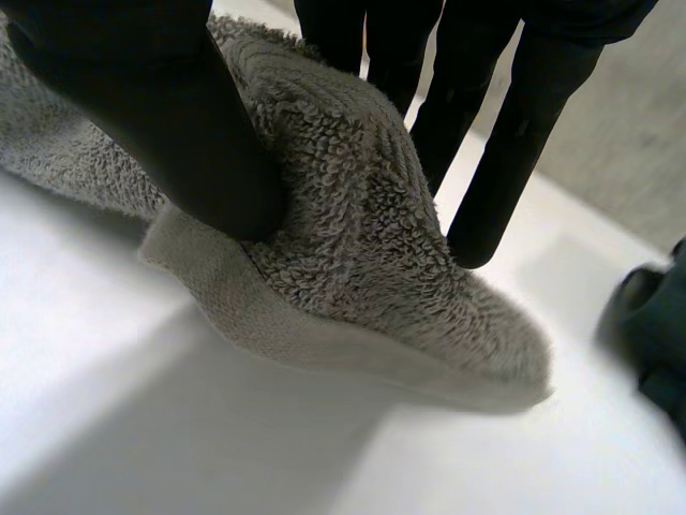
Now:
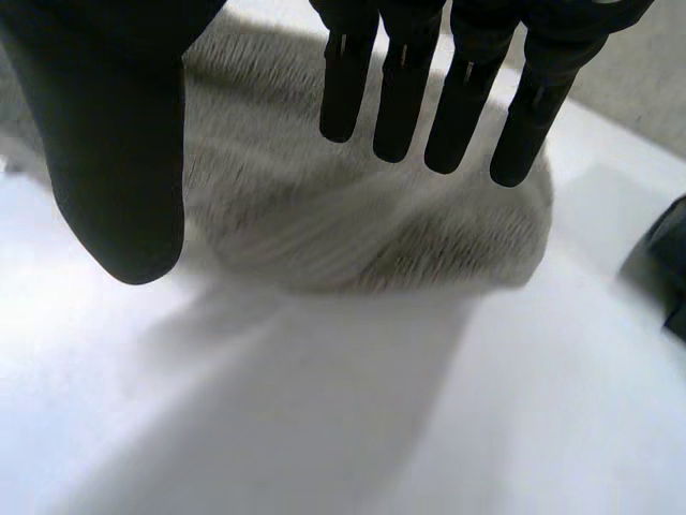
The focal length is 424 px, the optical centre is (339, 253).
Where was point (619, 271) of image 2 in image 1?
[593, 340]
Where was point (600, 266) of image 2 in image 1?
[578, 335]
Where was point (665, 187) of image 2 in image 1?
[616, 256]
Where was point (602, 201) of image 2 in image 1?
[571, 270]
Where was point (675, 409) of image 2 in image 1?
[656, 474]
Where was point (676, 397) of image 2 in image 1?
[655, 462]
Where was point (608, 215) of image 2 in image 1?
[577, 284]
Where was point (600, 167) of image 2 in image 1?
[564, 237]
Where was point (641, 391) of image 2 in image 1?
[627, 457]
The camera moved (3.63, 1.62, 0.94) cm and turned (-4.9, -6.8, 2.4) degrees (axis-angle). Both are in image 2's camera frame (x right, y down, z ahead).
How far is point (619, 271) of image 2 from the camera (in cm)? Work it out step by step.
Match in image 1: (593, 340)
Lens distortion: small
Corrected for the turn = (593, 340) rotated by (4.9, 6.8, -2.4) degrees = (666, 296)
Parallax in x = 666 - 619 = 47 px
Pixels from centre = 666 - 339 = 327 px
Depth = (focal length · move right - pixels from centre · move ahead) / parallax = (424 · 3.63 - 327 · 0.94) / 47 = (1539.12 - 307.38) / 47 = 1231.74 / 47 = 26.2 cm
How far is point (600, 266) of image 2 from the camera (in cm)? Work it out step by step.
Match in image 1: (578, 335)
Lens distortion: small
Corrected for the turn = (578, 335) rotated by (4.9, 6.8, -2.4) degrees = (649, 291)
Parallax in x = 649 - 600 = 49 px
Pixels from centre = 649 - 339 = 310 px
Depth = (focal length · move right - pixels from centre · move ahead) / parallax = (424 · 3.63 - 310 · 0.94) / 49 = (1539.12 - 291.4) / 49 = 1247.72 / 49 = 25.5 cm
